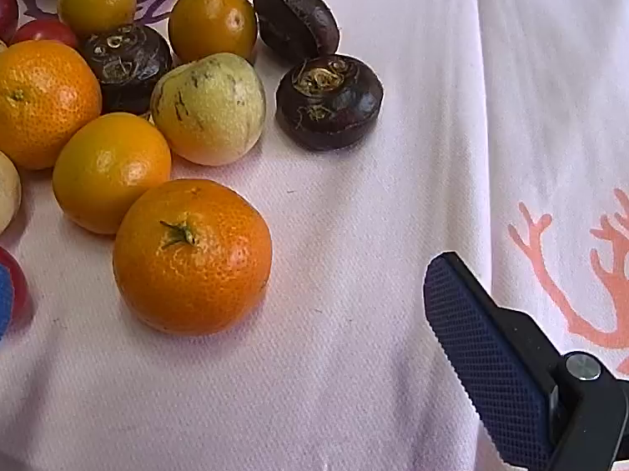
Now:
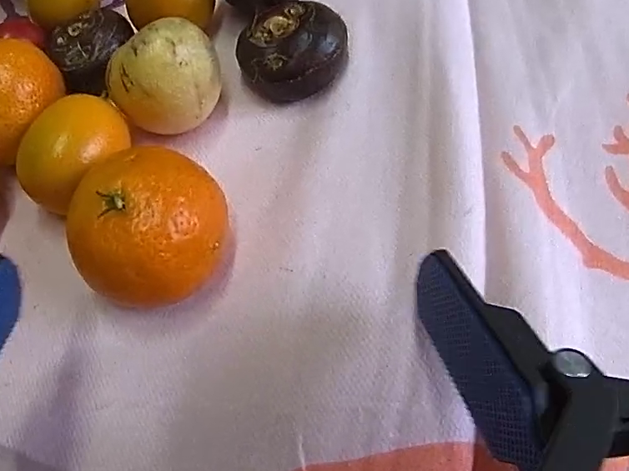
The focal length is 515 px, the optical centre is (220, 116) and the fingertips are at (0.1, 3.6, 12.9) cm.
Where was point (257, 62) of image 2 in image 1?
[302, 111]
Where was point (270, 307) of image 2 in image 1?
[300, 345]
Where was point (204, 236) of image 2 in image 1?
[257, 274]
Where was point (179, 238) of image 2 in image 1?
[238, 275]
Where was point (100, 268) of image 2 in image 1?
[154, 295]
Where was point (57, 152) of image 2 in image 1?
[102, 168]
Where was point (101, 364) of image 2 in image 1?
[128, 386]
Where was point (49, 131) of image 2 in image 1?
[96, 146]
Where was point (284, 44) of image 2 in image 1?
[329, 97]
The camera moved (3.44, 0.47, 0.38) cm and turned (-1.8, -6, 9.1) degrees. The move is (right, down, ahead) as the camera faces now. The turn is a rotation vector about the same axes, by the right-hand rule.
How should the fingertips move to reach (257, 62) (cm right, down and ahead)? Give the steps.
Same point in image 1: (302, 111)
Lens distortion: small
Without the rotation = (302, 111) rotated by (1.8, 6, -9.1) degrees = (355, 77)
Disparity in x = 355 - 257 = 98 px
Pixels from centre = 355 - 220 = 135 px
Depth = (focal length × move right - pixels from centre × move ahead) / disparity = (515 × 3.44 - 135 × 0.38) / 98 = (1771.6 - 51.3) / 98 = 1720.3 / 98 = 17.6 cm
Right of the camera = (x - centre x) × depth / focal length = (257 - 220) × 17.6 / 515 = 1.3 cm
Down from the camera = (y - centre y) × depth / focal length = (62 - 116) × 17.6 / 515 = -1.8 cm
From the fingertips = (right, down, depth) - fingertips = (1.3, -1.8, 17.6) - (0.1, 3.6, 12.9) = (1.2, -5.4, 4.7) cm
Between the fingers? no
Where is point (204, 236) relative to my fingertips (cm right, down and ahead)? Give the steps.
Same point in image 1: (257, 274)
Lens distortion: small
Without the rotation = (257, 274) rotated by (1.8, 6, -9.1) degrees = (335, 247)
Disparity in x = 335 - 204 = 131 px
Pixels from centre = 335 - 220 = 115 px
Depth = (focal length × move right - pixels from centre × move ahead) / disparity = (515 × 3.44 - 115 × 0.38) / 131 = (1771.6 - 43.7) / 131 = 1727.9 / 131 = 13.2 cm
Right of the camera = (x - centre x) × depth / focal length = (204 - 220) × 13.2 / 515 = -0.4 cm
Down from the camera = (y - centre y) × depth / focal length = (236 - 116) × 13.2 / 515 = 3.1 cm
From the fingertips = (right, down, depth) - fingertips = (-0.4, 3.1, 13.2) - (0.1, 3.6, 12.9) = (-0.5, -0.5, 0.3) cm
Between the fingers? yes
